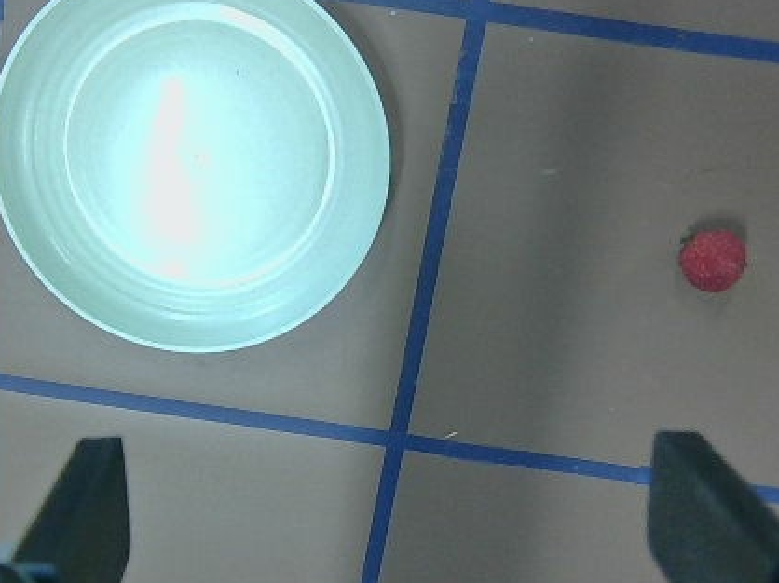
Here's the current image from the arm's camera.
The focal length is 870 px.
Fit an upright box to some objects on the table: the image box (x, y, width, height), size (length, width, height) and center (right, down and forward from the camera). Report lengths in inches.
- red raspberry: [678, 229, 69, 63], [1.2, 1.1, 1.1], [6.3, -0.7, 17.8] in

